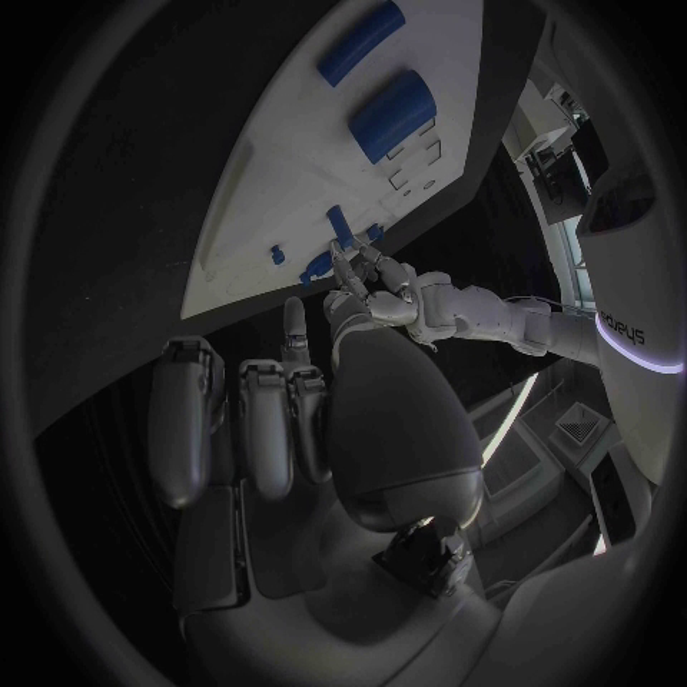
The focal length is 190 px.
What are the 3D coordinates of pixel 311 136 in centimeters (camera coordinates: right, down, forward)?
(-1.9, -11.6, 10.5)

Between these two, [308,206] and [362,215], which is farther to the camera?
[362,215]

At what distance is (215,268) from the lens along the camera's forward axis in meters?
0.15

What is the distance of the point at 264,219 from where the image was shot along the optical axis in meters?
0.14

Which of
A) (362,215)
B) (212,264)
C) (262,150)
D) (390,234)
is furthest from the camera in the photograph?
(390,234)

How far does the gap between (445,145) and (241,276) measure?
0.30m

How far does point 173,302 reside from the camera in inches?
6.79

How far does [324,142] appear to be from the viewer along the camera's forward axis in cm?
11.5

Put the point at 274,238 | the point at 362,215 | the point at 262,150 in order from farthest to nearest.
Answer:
the point at 362,215 → the point at 274,238 → the point at 262,150

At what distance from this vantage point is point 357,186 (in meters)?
0.19

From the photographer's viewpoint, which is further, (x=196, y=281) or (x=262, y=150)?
(x=196, y=281)

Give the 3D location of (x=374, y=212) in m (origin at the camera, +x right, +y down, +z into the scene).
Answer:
(0.056, -0.165, 0.275)

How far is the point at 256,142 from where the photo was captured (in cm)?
8.3

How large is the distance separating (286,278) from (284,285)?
0.97 inches

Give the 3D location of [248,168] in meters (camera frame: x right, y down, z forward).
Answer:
(-0.053, -0.083, 0.089)

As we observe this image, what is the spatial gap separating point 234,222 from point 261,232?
0.04 m

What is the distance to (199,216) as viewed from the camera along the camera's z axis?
4.46 inches

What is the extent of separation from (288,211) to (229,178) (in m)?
0.06

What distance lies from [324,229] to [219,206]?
5.38 inches

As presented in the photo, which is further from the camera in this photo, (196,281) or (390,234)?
(390,234)

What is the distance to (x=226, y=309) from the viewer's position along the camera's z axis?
11.48 inches

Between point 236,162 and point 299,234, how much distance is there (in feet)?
0.36

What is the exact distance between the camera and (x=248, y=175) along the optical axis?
93 mm
